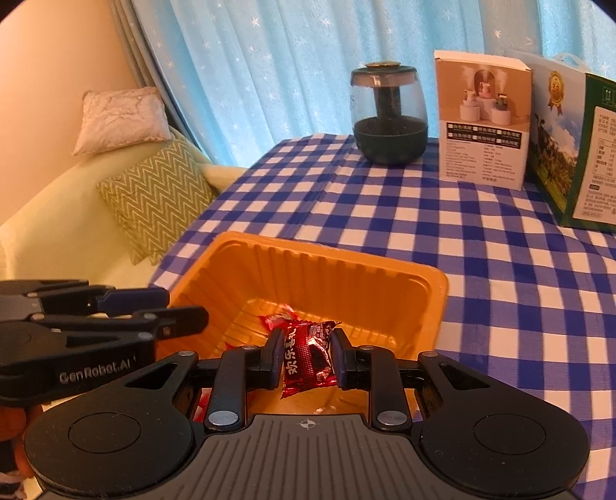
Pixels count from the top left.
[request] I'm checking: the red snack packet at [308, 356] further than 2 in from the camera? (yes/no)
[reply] yes
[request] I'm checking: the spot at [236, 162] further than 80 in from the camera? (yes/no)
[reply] no
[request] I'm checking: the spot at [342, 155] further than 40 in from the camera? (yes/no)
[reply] no
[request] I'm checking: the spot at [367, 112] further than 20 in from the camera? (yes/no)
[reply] no
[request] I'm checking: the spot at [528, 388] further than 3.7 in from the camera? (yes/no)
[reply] yes
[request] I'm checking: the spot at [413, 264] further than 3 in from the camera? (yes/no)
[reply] yes
